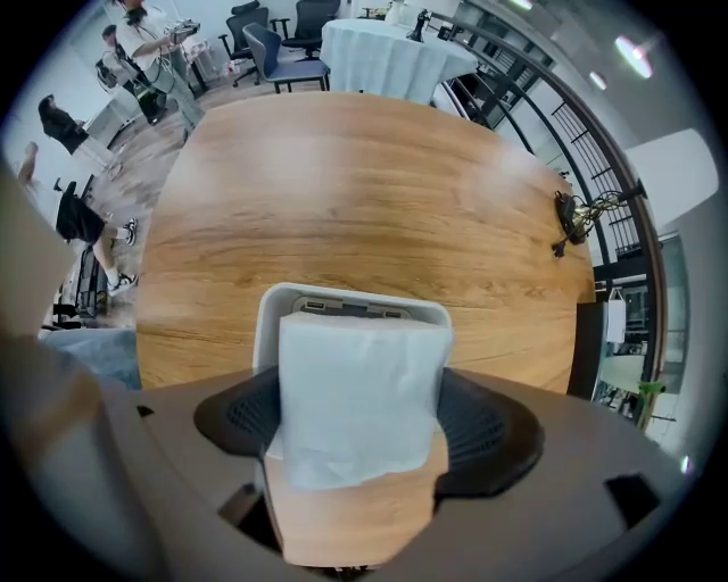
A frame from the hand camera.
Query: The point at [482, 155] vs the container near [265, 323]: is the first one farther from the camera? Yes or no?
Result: Yes.
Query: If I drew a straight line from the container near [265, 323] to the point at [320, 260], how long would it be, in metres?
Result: Looks like 0.090 m.
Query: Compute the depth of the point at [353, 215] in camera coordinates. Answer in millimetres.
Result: Maybe 184 mm.
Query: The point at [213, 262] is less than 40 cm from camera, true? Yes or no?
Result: Yes.
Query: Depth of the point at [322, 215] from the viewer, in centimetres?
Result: Looks like 18.0 cm.
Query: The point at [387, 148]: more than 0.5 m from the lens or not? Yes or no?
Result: No.
